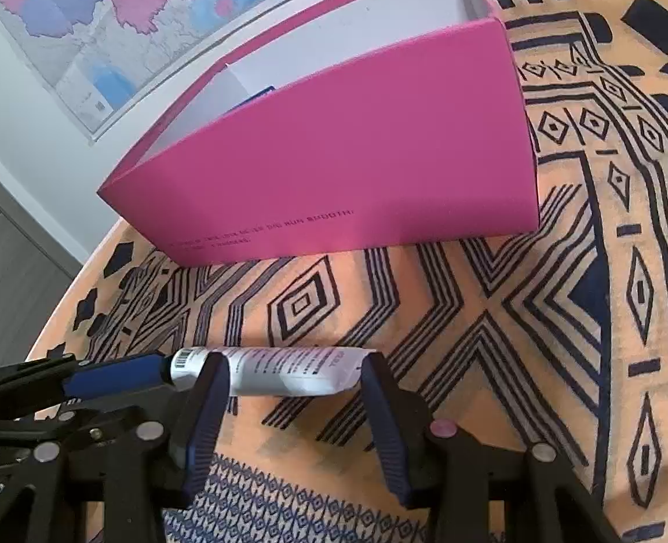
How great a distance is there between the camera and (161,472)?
6.3cm

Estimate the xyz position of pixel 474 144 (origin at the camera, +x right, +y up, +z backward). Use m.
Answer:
(0.057, 0.050, -0.129)

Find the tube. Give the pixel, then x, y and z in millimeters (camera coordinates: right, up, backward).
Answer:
(289, 368), at (-17, -37, -133)

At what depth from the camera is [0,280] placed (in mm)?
903

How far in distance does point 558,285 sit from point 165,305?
0.908 feet

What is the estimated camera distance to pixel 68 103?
0.547 meters

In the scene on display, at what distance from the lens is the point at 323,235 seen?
0.207 metres

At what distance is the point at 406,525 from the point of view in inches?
4.00

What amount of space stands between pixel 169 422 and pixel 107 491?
0.089 feet

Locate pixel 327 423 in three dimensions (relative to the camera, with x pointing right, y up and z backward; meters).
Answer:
(-0.002, -0.067, -0.146)

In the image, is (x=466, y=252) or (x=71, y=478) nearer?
(x=71, y=478)

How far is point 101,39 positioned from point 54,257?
1087 millimetres

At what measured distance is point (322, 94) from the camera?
0.418ft

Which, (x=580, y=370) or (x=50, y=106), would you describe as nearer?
(x=580, y=370)

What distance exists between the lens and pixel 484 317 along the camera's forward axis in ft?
0.471

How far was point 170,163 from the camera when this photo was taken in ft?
0.597

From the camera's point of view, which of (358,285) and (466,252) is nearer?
(466,252)

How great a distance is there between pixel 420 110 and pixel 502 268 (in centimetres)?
8.0
